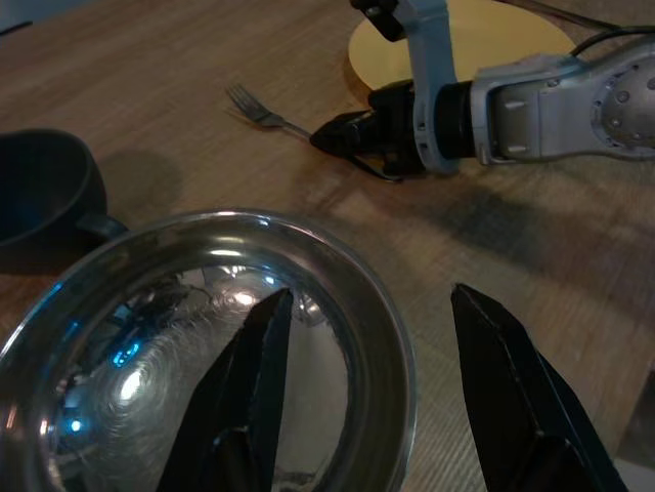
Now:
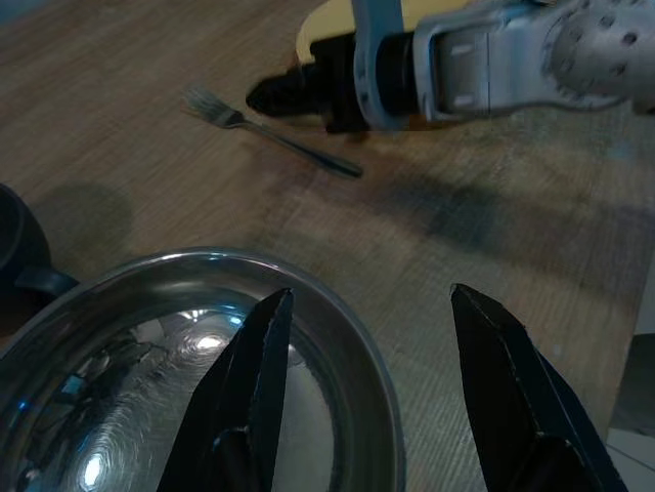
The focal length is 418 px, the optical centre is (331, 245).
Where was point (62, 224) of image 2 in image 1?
[119, 184]
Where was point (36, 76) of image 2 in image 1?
[110, 51]
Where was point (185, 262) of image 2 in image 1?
[230, 222]
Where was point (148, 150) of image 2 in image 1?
[203, 126]
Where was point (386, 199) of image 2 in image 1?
[422, 194]
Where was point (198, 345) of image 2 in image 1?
[230, 302]
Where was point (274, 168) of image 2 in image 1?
[319, 154]
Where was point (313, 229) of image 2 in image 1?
[349, 213]
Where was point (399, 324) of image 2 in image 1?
[422, 311]
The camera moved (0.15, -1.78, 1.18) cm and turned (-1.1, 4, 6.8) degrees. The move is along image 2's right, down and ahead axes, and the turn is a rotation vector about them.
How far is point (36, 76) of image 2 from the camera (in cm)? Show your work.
Match in image 1: (110, 51)
Lens distortion: small
Corrected for the turn = (110, 51) rotated by (1.1, -4, -6.8) degrees = (46, 63)
Shift in y = 63 − 76 = -13 px
Pixels from centre = 63 − 245 = -182 px
Depth = (focal length × move down − pixels from centre × move ahead) / shift = (418 × (-1.78) − (-182) × 1.18) / (-13) = (-744.04 − (-214.76)) / (-13) = -529.28 / (-13) = 40.7 cm
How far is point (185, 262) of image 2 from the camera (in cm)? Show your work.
Match in image 1: (230, 222)
Lens distortion: small
Corrected for the turn = (230, 222) rotated by (1.1, -4, -6.8) degrees = (196, 228)
Shift in y = 228 − 262 = -34 px
Pixels from centre = 228 − 245 = -17 px
Depth = (focal length × move down − pixels from centre × move ahead) / shift = (418 × (-1.78) − (-17) × 1.18) / (-34) = (-744.04 − (-20.06)) / (-34) = -723.98 / (-34) = 21.3 cm
